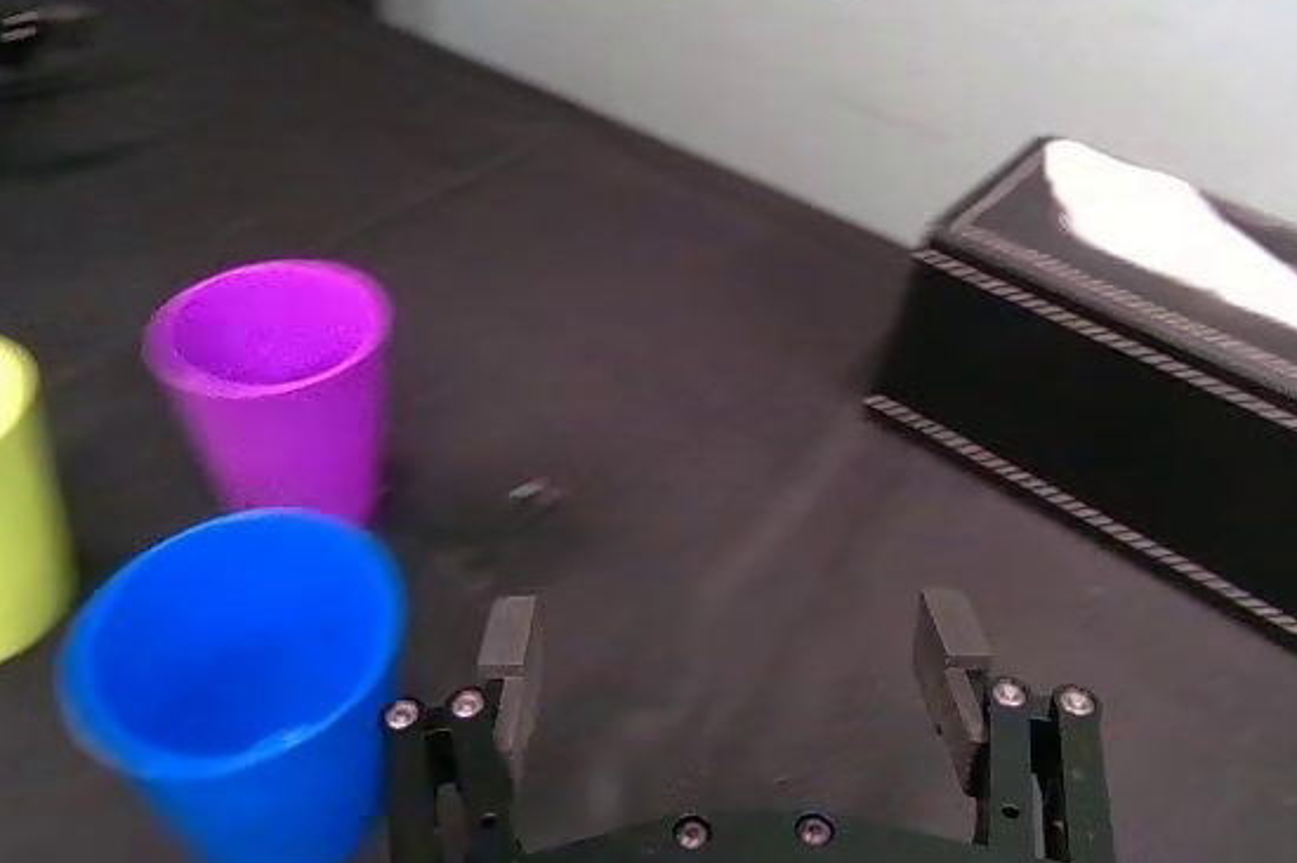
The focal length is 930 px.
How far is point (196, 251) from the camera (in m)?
0.438
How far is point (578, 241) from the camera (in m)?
0.484
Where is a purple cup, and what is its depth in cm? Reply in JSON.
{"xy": [270, 354], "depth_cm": 31.0}
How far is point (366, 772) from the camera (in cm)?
20.9
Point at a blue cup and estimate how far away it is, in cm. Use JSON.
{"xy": [227, 666], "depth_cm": 23.7}
